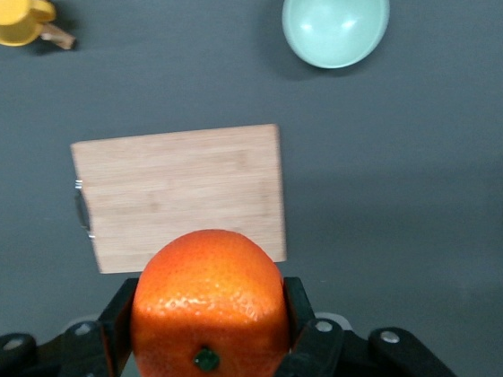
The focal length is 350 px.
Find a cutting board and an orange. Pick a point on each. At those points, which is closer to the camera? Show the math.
Cutting board: pixel (154, 189), depth: about 57.8 cm
Orange: pixel (210, 325), depth: about 13.1 cm
Depths: 13.1 < 57.8
Closer to the camera: orange
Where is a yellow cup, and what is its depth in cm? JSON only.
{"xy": [9, 17], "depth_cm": 42.4}
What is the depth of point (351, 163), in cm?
57.1
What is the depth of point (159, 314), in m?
0.13
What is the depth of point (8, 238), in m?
0.62
